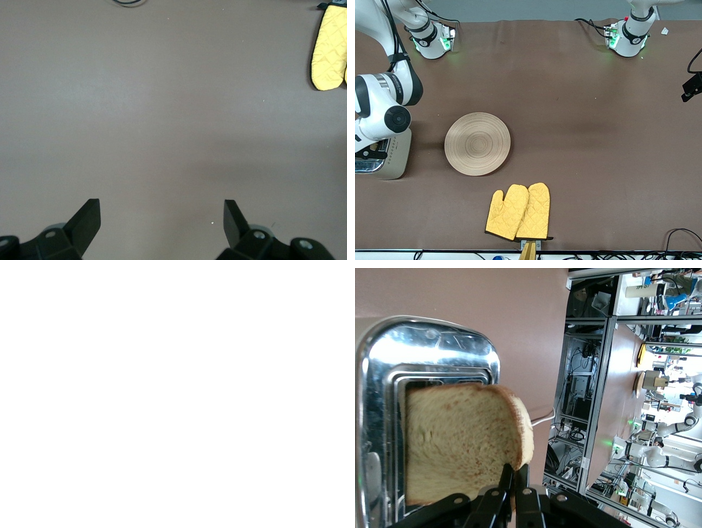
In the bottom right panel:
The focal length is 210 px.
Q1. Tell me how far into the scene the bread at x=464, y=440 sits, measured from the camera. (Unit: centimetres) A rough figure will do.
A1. About 17 cm.

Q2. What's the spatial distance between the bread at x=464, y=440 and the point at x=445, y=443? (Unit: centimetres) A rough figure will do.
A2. About 2 cm apart.

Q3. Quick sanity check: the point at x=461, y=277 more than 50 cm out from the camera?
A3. No.

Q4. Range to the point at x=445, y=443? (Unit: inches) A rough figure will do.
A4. The depth is 7 in.

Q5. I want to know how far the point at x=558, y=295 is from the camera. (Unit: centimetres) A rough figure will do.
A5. Roughly 65 cm from the viewpoint.

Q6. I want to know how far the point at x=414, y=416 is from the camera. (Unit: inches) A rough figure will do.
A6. 7 in or so.

